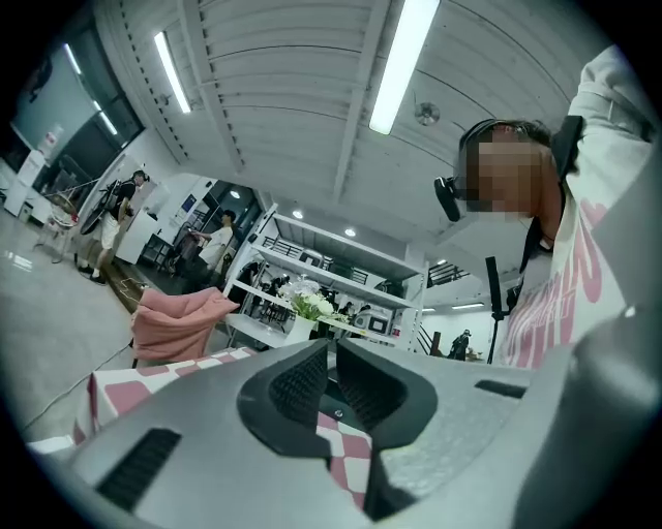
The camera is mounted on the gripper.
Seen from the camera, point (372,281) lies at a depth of 6.4m.
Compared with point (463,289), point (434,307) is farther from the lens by 1.7m.
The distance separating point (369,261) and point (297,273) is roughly 1.0m.
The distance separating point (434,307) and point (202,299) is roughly 7.5m.
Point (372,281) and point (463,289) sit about 3.4m from each other.
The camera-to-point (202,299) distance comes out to 1.3m.
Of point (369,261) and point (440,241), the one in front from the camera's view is point (369,261).
